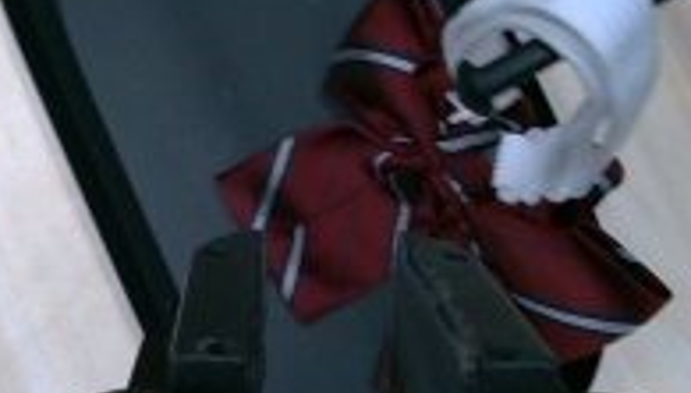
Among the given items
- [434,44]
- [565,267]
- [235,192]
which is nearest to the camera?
[565,267]

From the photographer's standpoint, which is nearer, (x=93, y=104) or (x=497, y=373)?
(x=497, y=373)

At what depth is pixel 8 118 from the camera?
0.285 meters

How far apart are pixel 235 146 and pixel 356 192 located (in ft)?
0.157

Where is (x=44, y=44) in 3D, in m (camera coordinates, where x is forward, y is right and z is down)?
(0.285, -0.115, -0.058)

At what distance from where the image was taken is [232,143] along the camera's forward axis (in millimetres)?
285

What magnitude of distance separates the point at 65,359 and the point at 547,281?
175mm

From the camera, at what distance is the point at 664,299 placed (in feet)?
0.705

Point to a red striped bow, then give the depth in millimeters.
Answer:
[423, 214], 273 millimeters

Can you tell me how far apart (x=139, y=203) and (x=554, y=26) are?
203 millimetres

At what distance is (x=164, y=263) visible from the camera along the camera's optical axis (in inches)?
11.08

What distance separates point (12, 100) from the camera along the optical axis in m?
0.285

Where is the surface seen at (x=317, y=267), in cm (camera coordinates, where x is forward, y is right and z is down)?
(27.9, -1.1, 2.6)

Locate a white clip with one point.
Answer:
(561, 61)

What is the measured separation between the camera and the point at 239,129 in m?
0.286

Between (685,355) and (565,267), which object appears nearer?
(565,267)

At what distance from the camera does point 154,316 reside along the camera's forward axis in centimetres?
27.8

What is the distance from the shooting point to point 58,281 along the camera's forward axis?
281 mm
